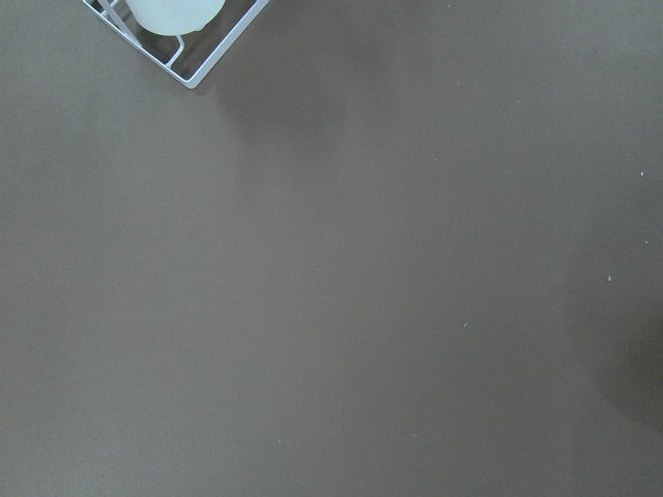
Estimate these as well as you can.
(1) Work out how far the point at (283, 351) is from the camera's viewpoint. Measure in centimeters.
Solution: 40.2
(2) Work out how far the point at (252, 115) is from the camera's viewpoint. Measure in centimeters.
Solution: 42.3
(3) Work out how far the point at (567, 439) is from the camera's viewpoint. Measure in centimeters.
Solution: 39.4
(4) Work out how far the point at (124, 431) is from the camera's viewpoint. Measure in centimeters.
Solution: 39.5
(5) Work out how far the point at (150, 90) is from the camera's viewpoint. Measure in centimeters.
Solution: 42.6
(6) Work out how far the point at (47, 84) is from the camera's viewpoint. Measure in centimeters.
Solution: 42.7
